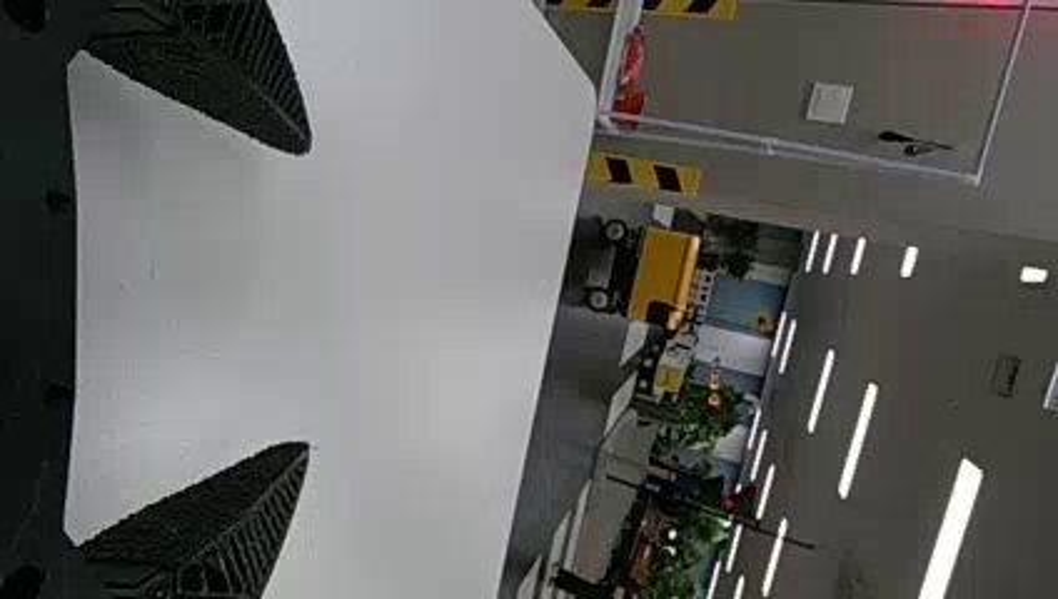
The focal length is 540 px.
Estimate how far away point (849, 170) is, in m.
1.83
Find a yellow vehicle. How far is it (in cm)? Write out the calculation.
Pixel: (645, 293)
Endpoints: (632, 317), (655, 228)
Apparent size = sqrt((655 - 632)**2 + (317 - 228)**2) = 92 px
True size ~ 69.7 cm
Depth = focal length * true size / apparent size = 540 * 69.7 / 92 = 409.1 cm
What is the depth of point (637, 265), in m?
4.22
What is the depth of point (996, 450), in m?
3.21
